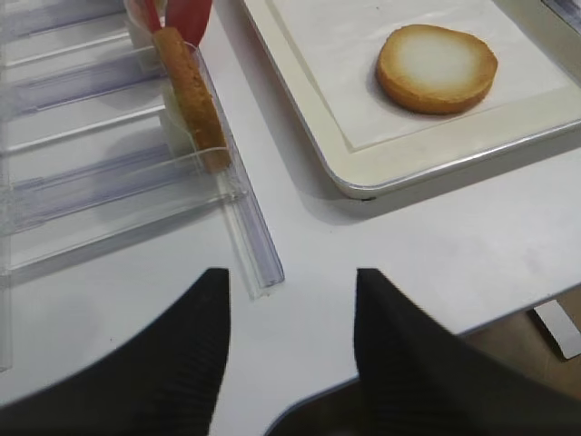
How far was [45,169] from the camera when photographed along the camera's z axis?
350 millimetres

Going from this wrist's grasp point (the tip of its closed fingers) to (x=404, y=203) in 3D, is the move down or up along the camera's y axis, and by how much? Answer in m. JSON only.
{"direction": "up", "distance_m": 0.024}

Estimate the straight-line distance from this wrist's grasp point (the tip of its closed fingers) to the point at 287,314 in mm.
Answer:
168

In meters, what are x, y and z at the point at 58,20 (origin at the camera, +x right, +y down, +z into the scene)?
(-0.234, -0.177, 0.450)

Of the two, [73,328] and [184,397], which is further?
[73,328]

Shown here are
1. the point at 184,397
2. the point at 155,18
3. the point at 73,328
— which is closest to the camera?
the point at 184,397

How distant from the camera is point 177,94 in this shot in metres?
0.265

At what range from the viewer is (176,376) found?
0.229 ft

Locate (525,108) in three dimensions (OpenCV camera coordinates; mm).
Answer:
(191, -73, 366)

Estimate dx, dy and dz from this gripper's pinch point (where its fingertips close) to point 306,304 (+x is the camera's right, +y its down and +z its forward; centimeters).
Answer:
(0.9, 4.1, 16.5)

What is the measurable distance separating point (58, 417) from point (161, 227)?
272 mm

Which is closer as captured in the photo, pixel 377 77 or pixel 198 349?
pixel 198 349

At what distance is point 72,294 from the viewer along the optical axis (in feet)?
0.965

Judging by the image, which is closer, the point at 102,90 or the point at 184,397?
the point at 184,397

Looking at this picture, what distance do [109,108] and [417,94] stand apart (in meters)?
0.258

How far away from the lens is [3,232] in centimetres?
32.1

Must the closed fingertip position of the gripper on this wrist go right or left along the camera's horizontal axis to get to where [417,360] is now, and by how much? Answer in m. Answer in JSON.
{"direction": "right", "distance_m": 0.020}

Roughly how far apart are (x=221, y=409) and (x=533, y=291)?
20.6 cm

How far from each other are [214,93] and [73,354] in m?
0.230

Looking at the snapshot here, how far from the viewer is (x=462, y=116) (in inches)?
14.31

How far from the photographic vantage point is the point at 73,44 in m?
0.430

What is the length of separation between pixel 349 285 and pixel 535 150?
0.184 m

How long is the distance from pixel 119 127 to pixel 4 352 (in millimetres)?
184

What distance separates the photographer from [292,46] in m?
0.416

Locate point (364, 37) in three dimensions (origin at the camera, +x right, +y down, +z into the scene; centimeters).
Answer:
(6.9, -15.0, 42.0)

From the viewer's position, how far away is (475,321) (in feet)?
0.909

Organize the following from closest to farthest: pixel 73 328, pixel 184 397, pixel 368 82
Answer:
pixel 184 397, pixel 73 328, pixel 368 82
